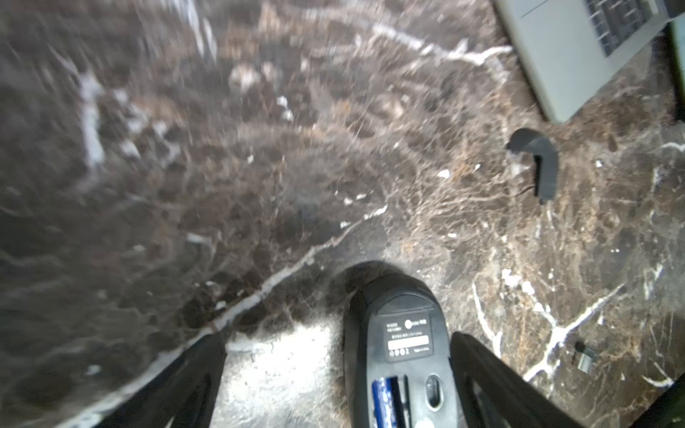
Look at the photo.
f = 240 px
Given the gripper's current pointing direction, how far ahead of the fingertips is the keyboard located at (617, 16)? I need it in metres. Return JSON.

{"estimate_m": 0.210}

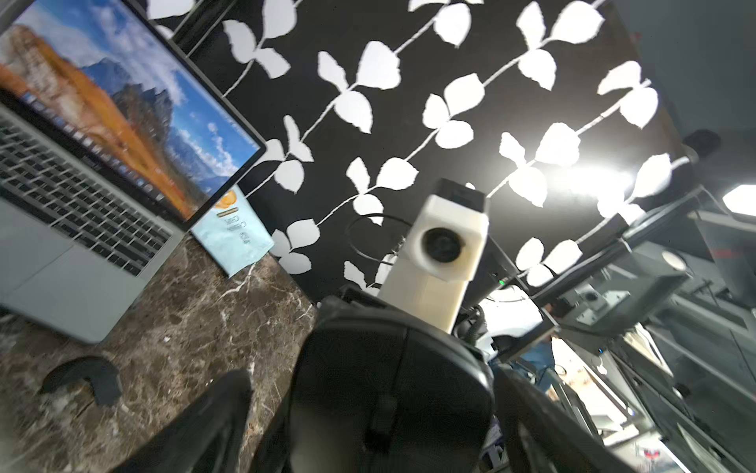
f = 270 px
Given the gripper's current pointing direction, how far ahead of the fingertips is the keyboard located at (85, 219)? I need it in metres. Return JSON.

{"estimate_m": 0.246}

